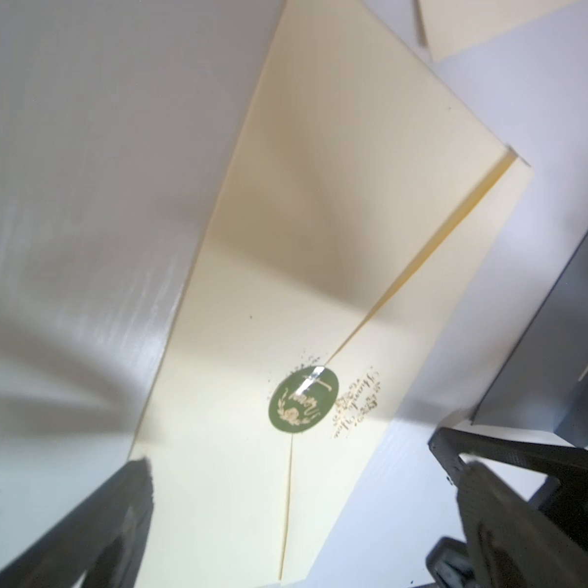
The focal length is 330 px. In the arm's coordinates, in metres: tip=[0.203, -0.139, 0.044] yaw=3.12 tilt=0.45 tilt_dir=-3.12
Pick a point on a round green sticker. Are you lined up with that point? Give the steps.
Round green sticker: at (305, 395)
Going straight down, the gripper lands at: (267, 399)
Offset right in the picture ≈ 0.015 m
Offset up in the picture ≈ -0.004 m
Picture right, in the arm's axes = (cos(yaw), sin(yaw)) = (cos(3.12), sin(3.12)) = (-1.000, 0.022)
Picture up, in the arm's axes = (-sin(yaw), cos(yaw)) = (-0.022, -1.000)
Move = offset right × picture right + offset up × picture up = 0.015 × (-1.000, 0.022) + (-0.004) × (-0.022, -1.000) = (-0.015, 0.004) m
Target = tip + move = (0.203, -0.139) + (-0.015, 0.004) = (0.188, -0.135) m
Distance to move = √((-0.015)² + 0.004²) = 0.016 m
Lined up (within 0.02 m)? 0.016 < 0.02, so yes
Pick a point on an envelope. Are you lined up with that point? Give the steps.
Envelope: at (374, 186)
Going straight down, the gripper lands at: (267, 399)
Offset right in the picture ≈ 0.040 m
Offset up in the picture ≈ 0.069 m
Picture right, in the arm's axes = (cos(yaw), sin(yaw)) = (cos(3.12), sin(3.12)) = (-1.000, 0.022)
Picture up, in the arm's axes = (-sin(yaw), cos(yaw)) = (-0.022, -1.000)
Move = offset right × picture right + offset up × picture up = 0.040 × (-1.000, 0.022) + 0.069 × (-0.022, -1.000) = (-0.042, -0.068) m
Target = tip + move = (0.203, -0.139) + (-0.042, -0.068) = (0.161, -0.207) m
Distance to move = √((-0.042)² + (-0.068)²) = 0.080 m
Lined up (within 0.02 m)? 0.080 ≥ 0.02, so no
